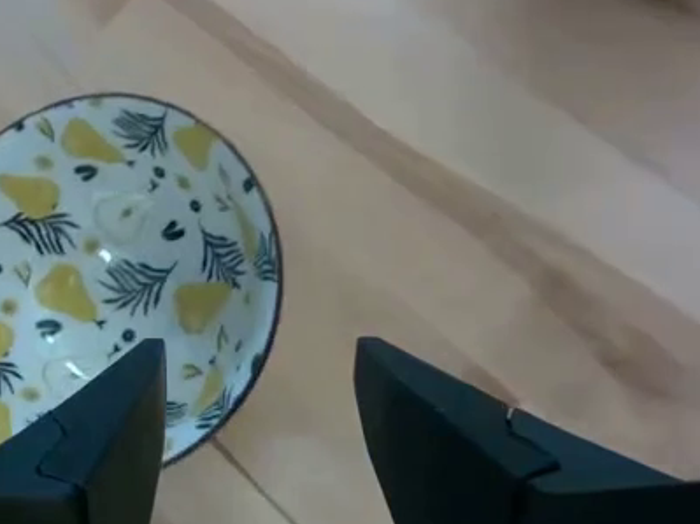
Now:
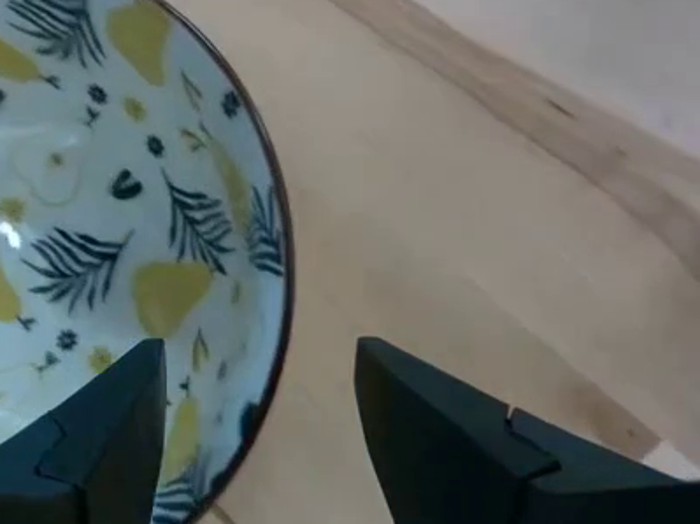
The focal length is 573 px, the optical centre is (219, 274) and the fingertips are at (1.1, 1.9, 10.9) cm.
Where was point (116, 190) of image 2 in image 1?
[166, 233]
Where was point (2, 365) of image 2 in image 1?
[84, 351]
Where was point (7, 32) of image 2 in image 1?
[108, 135]
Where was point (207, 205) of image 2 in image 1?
[228, 245]
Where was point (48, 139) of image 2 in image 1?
[122, 199]
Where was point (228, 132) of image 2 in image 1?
[245, 200]
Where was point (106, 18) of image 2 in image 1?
[174, 131]
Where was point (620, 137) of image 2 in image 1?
[496, 207]
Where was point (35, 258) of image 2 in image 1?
[108, 279]
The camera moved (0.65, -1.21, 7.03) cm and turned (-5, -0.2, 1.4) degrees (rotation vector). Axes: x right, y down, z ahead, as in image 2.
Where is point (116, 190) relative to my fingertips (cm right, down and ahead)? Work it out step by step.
Match in image 1: (166, 233)
Lens distortion: small
With the camera's turn undone = (166, 233) rotated by (5, 0.2, -1.4) degrees = (166, 184)
Shift in x = 166 - 116 = 50 px
Pixels from centre = 166 - 219 = -53 px
Depth = (focal length × move right - pixels from centre × move ahead) / shift = (573 × 0.65 - (-53) × 7.03) / 50 = (372.45 - (-372.59)) / 50 = 745.04 / 50 = 14.9 cm
Right of the camera = (x - centre x) × depth / focal length = (116 - 219) × 14.9 / 573 = -2.7 cm
Down from the camera = (y - centre y) × depth / focal length = (190 - 274) × 14.9 / 573 = -2.2 cm
Offset = (right, down, depth) - fingertips = (-2.7, -2.2, 14.9) - (1.1, 1.9, 10.9) = (-3.8, -4.1, 4.0) cm
Would the fingertips close on that exact spot? no
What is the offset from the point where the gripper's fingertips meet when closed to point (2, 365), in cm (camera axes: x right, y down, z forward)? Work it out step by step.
Match in image 1: (84, 351)
Lens distortion: small
With the camera's turn undone = (84, 351) rotated by (5, 0.2, -1.4) degrees = (88, 304)
Shift in x = 88 - 2 = 86 px
Pixels from centre = 88 - 219 = -131 px
Depth = (focal length × move right - pixels from centre × move ahead) / shift = (573 × 0.65 - (-131) × 7.03) / 86 = (372.45 - (-920.93)) / 86 = 1293.38 / 86 = 15.0 cm
Right of the camera = (x - centre x) × depth / focal length = (2 - 219) × 15.0 / 573 = -5.7 cm
Down from the camera = (y - centre y) × depth / focal length = (365 - 274) × 15.0 / 573 = 2.4 cm
Offset = (right, down, depth) - fingertips = (-5.7, 2.4, 15.0) - (1.1, 1.9, 10.9) = (-6.8, 0.5, 4.1) cm
Would the fingertips close on that exact spot? no
